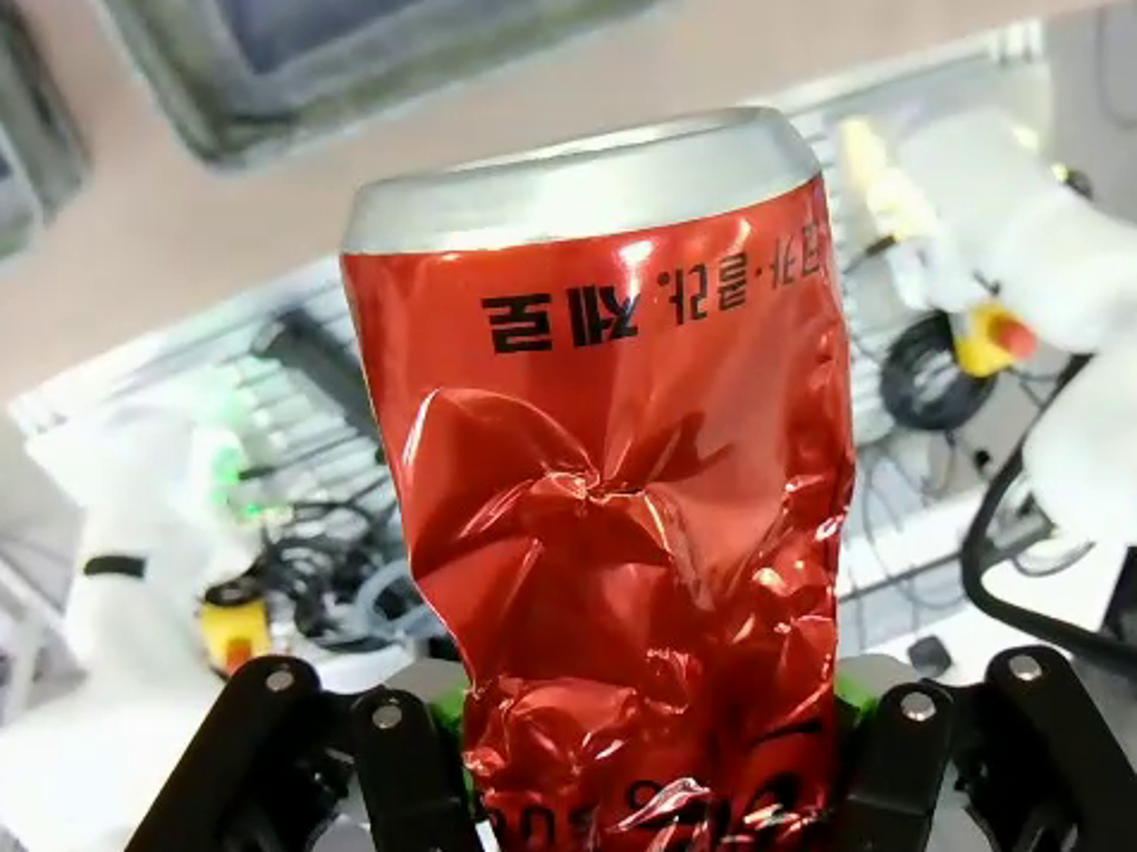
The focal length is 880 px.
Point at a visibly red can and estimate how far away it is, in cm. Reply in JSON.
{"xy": [600, 320], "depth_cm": 8.5}
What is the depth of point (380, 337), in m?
0.09
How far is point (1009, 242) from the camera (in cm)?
62.0
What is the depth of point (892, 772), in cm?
8.9
